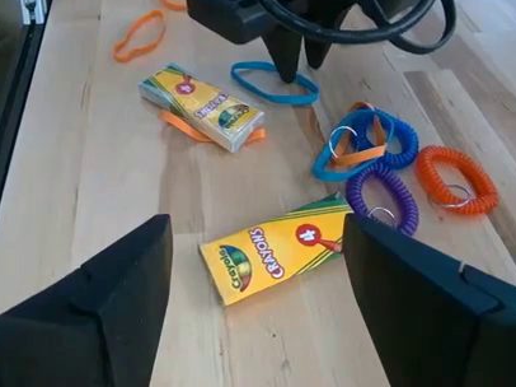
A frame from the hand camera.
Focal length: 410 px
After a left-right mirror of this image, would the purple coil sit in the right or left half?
left
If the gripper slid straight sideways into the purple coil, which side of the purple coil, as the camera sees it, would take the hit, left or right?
left
